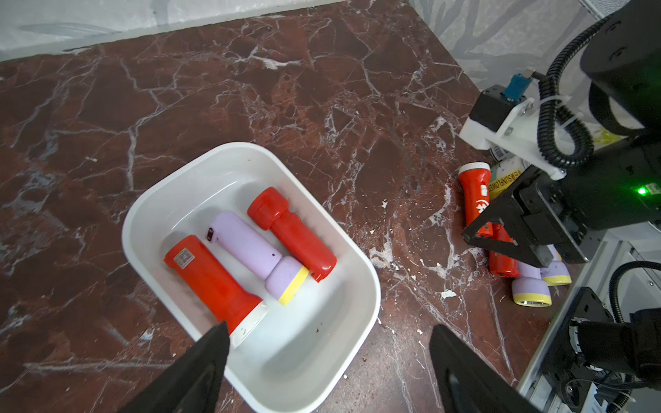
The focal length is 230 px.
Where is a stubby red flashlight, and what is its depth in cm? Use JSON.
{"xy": [269, 212], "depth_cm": 27.2}
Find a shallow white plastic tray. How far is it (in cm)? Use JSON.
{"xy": [285, 367], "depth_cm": 25.9}
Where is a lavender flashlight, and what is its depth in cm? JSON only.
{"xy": [281, 271], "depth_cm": 25.3}
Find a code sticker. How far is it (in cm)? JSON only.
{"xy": [184, 257], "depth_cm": 24.0}
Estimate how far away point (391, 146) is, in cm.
41.6
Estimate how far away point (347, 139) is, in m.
0.39
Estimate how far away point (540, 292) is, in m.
0.35
